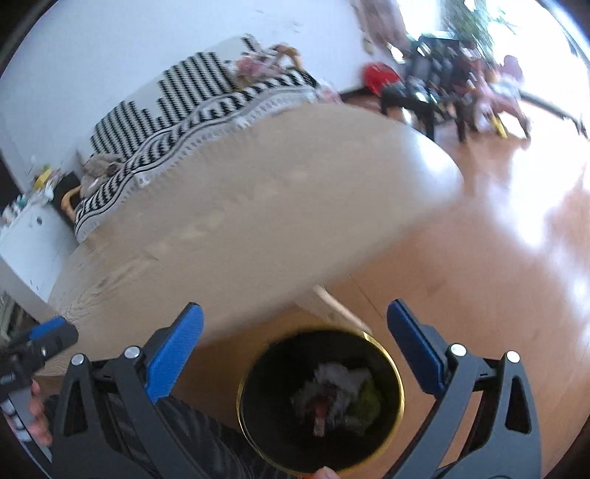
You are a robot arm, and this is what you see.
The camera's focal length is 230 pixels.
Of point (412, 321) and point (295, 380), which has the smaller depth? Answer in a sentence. Point (412, 321) is nearer the lens.
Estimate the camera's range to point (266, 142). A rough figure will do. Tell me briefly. Maybe 41 cm.
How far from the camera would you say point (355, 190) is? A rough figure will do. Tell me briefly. Looks like 23 cm.
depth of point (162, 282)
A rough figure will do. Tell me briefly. Depth: 23 cm.
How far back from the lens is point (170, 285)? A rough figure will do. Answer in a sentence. I'd estimate 23 cm.
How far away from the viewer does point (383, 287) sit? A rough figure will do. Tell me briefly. Somewhere near 63 cm.
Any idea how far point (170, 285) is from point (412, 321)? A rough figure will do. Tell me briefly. About 24 cm apart.
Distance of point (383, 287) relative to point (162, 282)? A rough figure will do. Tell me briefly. Just about 58 cm.
